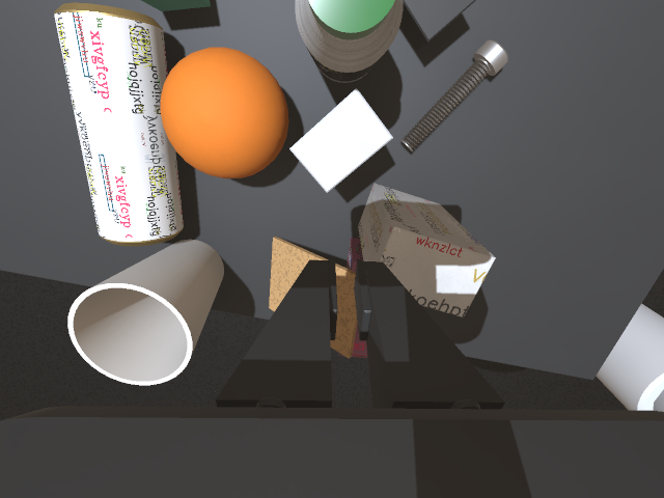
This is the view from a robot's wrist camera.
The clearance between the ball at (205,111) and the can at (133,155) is 0.5cm.
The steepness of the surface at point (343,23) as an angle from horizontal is 0°.
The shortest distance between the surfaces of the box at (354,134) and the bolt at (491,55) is 1.6cm.
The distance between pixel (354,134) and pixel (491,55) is 11.1cm.
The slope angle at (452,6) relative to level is 0°.
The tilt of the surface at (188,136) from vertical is 66°.
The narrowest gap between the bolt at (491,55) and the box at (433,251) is 3.0cm.
